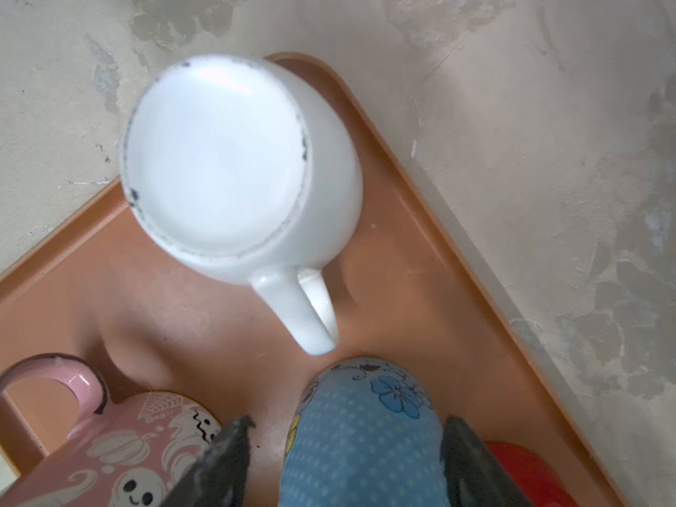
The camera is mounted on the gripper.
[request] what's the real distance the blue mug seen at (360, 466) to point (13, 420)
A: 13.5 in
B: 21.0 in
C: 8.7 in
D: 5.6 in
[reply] C
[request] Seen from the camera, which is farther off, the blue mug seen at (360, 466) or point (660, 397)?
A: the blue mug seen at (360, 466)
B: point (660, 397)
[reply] B
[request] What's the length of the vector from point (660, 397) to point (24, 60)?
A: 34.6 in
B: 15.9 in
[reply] B
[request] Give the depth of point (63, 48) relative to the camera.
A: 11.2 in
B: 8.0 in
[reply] B
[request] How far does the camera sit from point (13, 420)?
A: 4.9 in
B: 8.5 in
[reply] B
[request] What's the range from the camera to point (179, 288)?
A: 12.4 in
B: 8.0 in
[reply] B
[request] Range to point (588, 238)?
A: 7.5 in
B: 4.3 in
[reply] A
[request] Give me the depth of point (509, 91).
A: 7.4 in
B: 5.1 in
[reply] A
